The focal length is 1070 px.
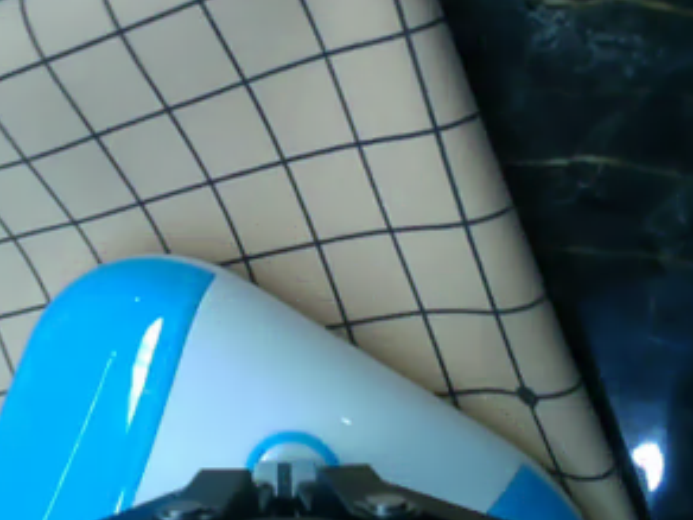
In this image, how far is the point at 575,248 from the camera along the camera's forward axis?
26.4cm

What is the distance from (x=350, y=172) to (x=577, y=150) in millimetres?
55

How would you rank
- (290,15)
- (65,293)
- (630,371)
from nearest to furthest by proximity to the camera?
1. (290,15)
2. (630,371)
3. (65,293)

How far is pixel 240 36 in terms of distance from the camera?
253 mm

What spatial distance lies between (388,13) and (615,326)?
95mm

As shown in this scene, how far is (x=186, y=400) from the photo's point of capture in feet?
0.895

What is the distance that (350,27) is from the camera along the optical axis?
0.806ft

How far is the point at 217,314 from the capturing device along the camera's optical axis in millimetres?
272

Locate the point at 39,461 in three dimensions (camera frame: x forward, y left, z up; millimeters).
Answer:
(294, 84, -55)

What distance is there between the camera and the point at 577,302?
268 millimetres

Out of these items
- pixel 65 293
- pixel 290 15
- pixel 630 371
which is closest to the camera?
pixel 290 15

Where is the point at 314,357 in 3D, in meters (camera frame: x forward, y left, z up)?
(0.271, 0.008, -0.024)

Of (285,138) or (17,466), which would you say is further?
(17,466)

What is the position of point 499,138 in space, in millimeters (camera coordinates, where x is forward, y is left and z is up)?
(261, -37, 29)

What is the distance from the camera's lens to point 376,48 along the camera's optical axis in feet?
0.806

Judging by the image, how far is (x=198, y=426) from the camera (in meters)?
0.273

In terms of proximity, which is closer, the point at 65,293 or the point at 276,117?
the point at 276,117

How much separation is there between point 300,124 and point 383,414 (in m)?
0.074

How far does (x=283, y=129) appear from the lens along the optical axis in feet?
0.871

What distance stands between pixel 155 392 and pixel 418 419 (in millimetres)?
67

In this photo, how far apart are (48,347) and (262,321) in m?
0.064

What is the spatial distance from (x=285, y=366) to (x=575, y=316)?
2.87 inches

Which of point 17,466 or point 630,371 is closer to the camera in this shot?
point 630,371
